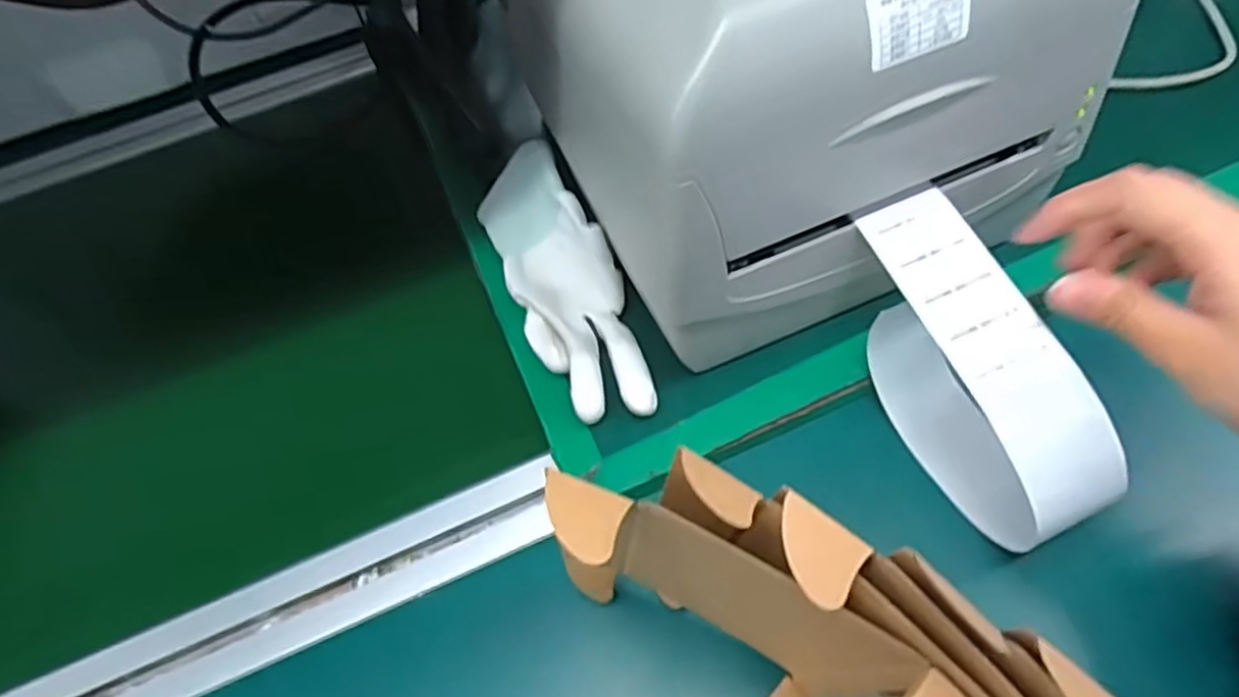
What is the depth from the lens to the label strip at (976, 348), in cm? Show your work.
Edge pixels: (854, 220), (1086, 518)
Physical size across the view ≈ 16.3 cm
Size in the image = sqrt((1086 - 854)^2 + (518 - 220)^2) = 378 px
Focal length ≈ 690 px
Distance from the camera = focal length * physical size / size in the image = 690 * 16.3 / 378 = 29.8 cm
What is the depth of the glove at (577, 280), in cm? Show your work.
Edge pixels: (526, 141), (637, 416)
Physical size across the view ≈ 15.9 cm
Size in the image = sqrt((637 - 526)^2 + (416 - 141)^2) = 297 px
Distance from the camera = focal length * physical size / size in the image = 690 * 15.9 / 297 = 36.9 cm
